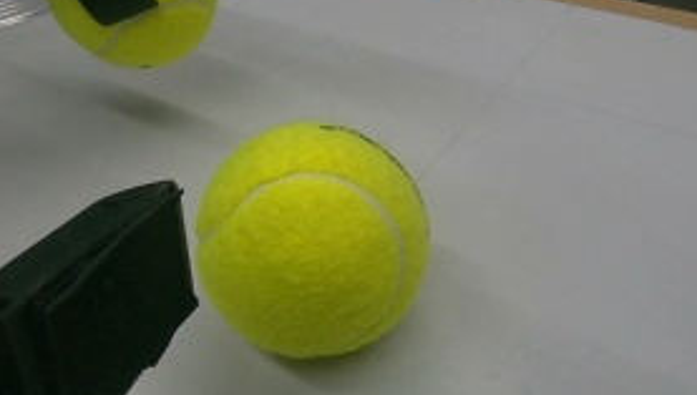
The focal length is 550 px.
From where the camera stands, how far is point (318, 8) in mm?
391

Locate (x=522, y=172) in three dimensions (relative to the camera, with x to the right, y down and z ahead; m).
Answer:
(0.077, -0.011, 0.235)

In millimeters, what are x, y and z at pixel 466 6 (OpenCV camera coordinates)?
(87, -140, 390)

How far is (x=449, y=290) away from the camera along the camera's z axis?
18.5cm

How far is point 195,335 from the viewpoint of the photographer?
176 mm

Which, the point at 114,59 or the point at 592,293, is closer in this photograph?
the point at 592,293

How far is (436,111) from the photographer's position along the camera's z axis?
0.907 ft

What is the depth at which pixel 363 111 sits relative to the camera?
279 millimetres

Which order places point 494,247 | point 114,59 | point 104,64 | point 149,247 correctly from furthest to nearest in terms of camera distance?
point 104,64 → point 114,59 → point 494,247 → point 149,247

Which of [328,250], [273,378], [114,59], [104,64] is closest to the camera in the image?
[328,250]

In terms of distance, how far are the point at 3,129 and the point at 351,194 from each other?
0.218 m

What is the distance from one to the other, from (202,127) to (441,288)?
5.81 inches

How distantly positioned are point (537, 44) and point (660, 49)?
80 mm

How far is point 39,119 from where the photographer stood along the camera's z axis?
28.1 cm

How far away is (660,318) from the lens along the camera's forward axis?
172mm

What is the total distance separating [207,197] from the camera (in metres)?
0.147

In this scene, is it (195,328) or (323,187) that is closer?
(323,187)

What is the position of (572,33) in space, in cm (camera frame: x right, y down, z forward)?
(15.0, -11.0, 34.9)

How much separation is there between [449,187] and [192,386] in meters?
0.123

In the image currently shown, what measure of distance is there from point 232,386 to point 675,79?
28.7cm

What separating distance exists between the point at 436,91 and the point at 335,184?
17.6 cm

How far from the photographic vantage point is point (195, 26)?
0.760ft

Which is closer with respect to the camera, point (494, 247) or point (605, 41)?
point (494, 247)
